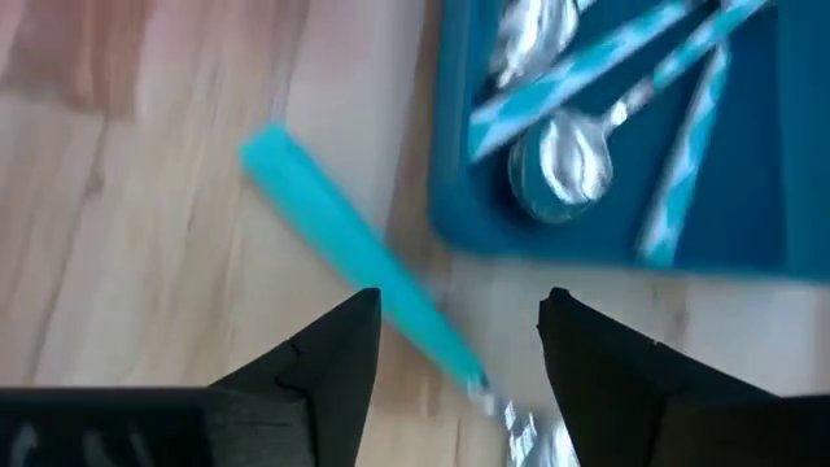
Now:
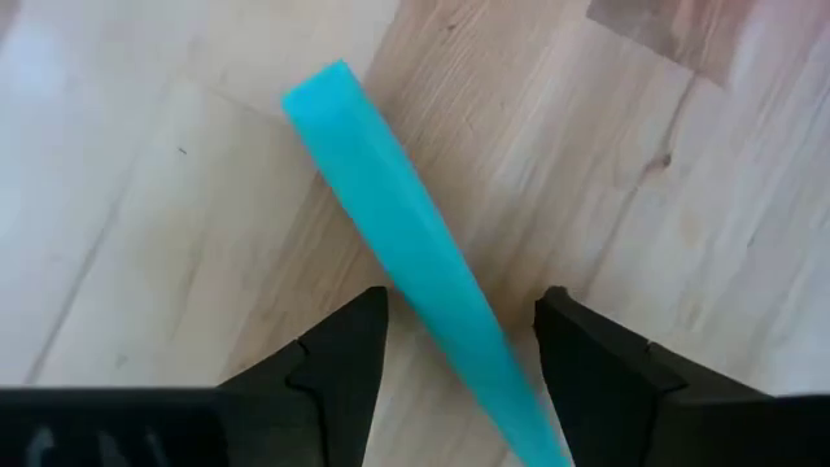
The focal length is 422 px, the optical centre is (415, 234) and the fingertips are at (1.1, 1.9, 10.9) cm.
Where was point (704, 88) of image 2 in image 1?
[117, 129]
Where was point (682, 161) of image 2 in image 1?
[115, 184]
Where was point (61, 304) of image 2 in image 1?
out of view
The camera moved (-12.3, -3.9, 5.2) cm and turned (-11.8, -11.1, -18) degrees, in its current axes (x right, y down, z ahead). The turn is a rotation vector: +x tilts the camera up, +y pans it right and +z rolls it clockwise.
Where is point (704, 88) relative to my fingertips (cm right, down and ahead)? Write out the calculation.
In image 1: (117, 129)
Lens distortion: small
With the camera's turn undone = (117, 129) rotated by (11.8, 11.1, 18) degrees = (262, -29)
Disparity in x = 262 - 704 = -442 px
Pixels from centre = 262 - 415 = -153 px
Depth = (focal length × move right - pixels from centre × move ahead) / disparity = (422 × (-12.3) - (-153) × 5.2) / (-442) = (-5190.6 - (-795.6)) / (-442) = -4395 / (-442) = 9.9 cm
Right of the camera = (x - centre x) × depth / focal length = (704 - 415) × 9.9 / 422 = 6.8 cm
Down from the camera = (y - centre y) × depth / focal length = (88 - 234) × 9.9 / 422 = -3.4 cm
From the fingertips = (right, down, depth) - fingertips = (6.8, -3.4, 9.9) - (1.1, 1.9, 10.9) = (5.7, -5.3, -1.0) cm
If I closed now, would that point be between the fingertips? no
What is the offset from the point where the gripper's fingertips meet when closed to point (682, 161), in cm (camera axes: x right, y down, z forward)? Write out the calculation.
In image 1: (115, 184)
Lens distortion: small
With the camera's turn undone = (115, 184) rotated by (11.8, 11.1, 18) degrees = (250, 28)
Disparity in x = 250 - 682 = -432 px
Pixels from centre = 250 - 415 = -165 px
Depth = (focal length × move right - pixels from centre × move ahead) / disparity = (422 × (-12.3) - (-165) × 5.2) / (-432) = (-5190.6 - (-858)) / (-432) = -4332.6 / (-432) = 10.0 cm
Right of the camera = (x - centre x) × depth / focal length = (682 - 415) × 10.0 / 422 = 6.3 cm
Down from the camera = (y - centre y) × depth / focal length = (161 - 234) × 10.0 / 422 = -1.7 cm
From the fingertips = (right, down, depth) - fingertips = (6.3, -1.7, 10.0) - (1.1, 1.9, 10.9) = (5.2, -3.6, -0.9) cm
If I closed now, would that point be between the fingertips? no
